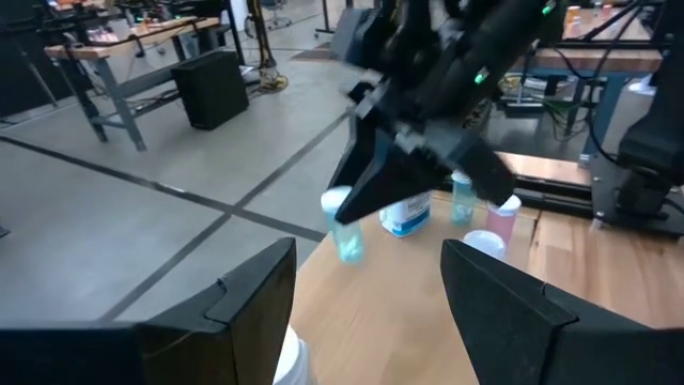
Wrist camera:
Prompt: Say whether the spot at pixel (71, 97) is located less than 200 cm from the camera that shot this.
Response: no

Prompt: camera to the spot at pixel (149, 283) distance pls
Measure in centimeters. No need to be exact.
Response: 165 cm

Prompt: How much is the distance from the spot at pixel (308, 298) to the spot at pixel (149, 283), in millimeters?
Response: 1645 mm

